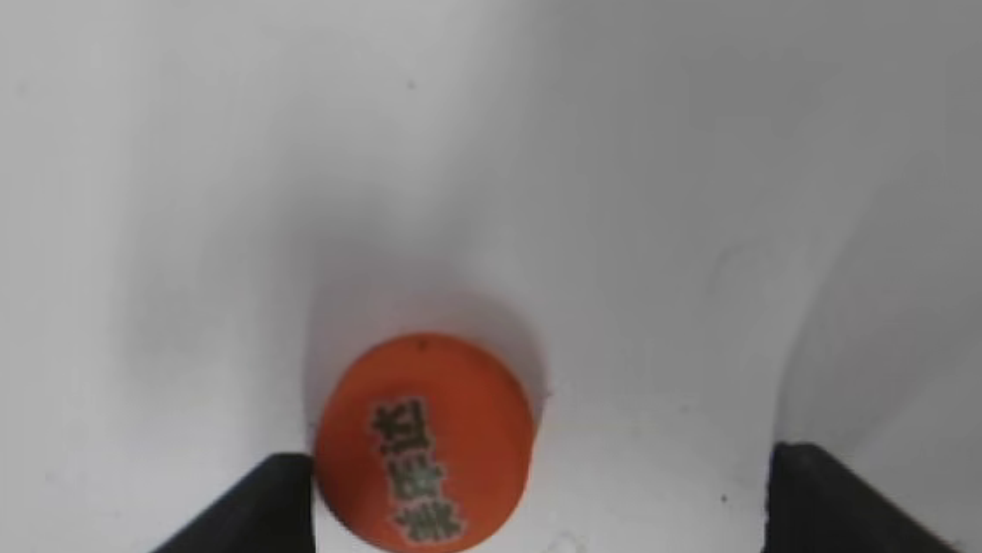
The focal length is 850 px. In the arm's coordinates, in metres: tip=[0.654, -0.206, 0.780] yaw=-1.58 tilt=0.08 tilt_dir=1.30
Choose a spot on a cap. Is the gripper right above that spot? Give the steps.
Cap: pixel (422, 443)
Spot straight below the gripper: (545, 497)
Gap right in the picture ≈ -0.015 m
Gap up in the picture ≈ 0.015 m
Picture right, in the arm's axes = (cos(yaw), sin(yaw)) = (cos(-1.58), sin(-1.58)) = (-0.009, -1.000)
Picture up, in the arm's axes = (-sin(yaw), cos(yaw)) = (1.000, -0.009)
Move = gap right × picture right + gap up × picture up = -0.015 × (-0.009, -1.000) + 0.015 × (1.000, -0.009) = (0.015, 0.015) m
Goal = tip + move = (0.654, -0.206) + (0.015, 0.015) = (0.669, -0.191) m
Distance to move = √(0.015² + 0.015²) = 0.021 m
Lined up (within 0.02 m)? 0.021 ≥ 0.02, so no
